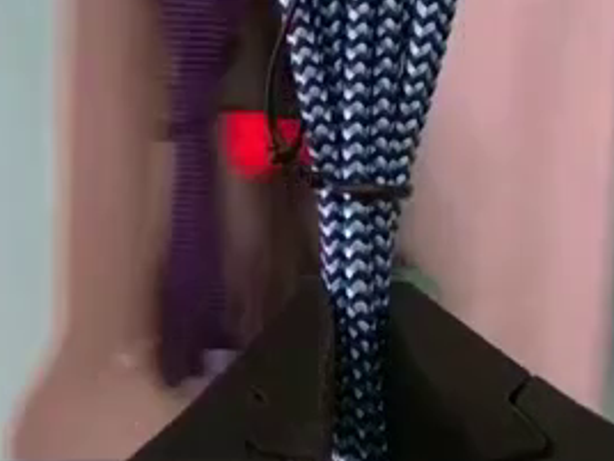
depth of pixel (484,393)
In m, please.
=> It's about 0.072 m away.
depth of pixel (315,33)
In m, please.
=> It's about 0.091 m away.
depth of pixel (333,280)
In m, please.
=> It's about 0.095 m away.
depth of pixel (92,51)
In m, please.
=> It's about 0.212 m away.
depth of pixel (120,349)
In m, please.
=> It's about 0.229 m away.
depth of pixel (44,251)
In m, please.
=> It's about 0.269 m away.
